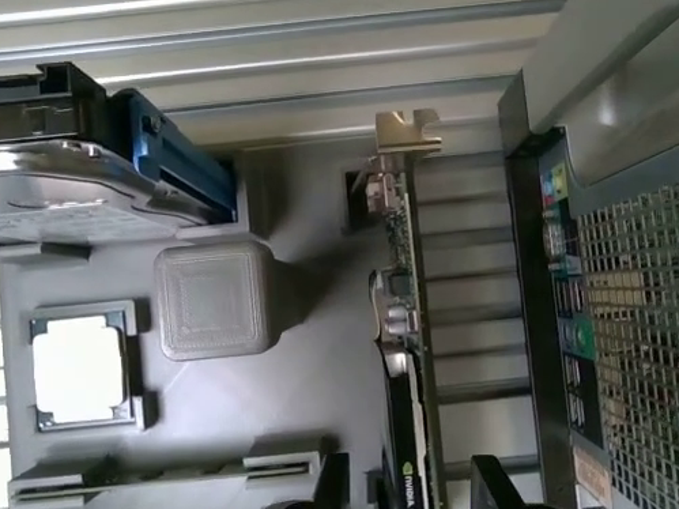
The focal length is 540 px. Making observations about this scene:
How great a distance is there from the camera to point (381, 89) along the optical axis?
0.283 metres

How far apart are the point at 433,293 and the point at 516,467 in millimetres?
99

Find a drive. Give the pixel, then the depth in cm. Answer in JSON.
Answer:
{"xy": [29, 191], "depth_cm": 15.5}

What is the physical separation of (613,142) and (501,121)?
0.078 m

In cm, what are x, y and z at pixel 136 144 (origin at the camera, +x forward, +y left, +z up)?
(15.1, 5.6, 3.0)

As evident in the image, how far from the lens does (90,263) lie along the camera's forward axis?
0.925 feet

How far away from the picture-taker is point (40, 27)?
0.983 feet

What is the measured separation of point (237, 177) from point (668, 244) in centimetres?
17.2

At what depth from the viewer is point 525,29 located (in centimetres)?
27.9

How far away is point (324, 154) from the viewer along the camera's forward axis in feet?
0.922

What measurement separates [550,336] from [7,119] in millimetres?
231

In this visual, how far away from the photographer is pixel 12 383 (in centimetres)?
27.9

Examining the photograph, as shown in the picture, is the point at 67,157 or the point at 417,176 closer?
the point at 67,157

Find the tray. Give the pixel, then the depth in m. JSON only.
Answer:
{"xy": [302, 395], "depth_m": 0.273}

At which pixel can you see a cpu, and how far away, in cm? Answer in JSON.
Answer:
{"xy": [80, 368], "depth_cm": 26.5}

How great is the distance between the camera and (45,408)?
26.6cm

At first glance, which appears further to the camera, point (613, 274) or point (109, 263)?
point (109, 263)

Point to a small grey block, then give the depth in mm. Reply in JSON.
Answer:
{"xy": [214, 298], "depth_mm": 136}

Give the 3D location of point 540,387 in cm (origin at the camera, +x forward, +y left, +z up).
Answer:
(25.3, -9.8, -6.4)

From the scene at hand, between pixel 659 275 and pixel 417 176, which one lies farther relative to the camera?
pixel 417 176

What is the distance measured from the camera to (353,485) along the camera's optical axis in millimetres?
269
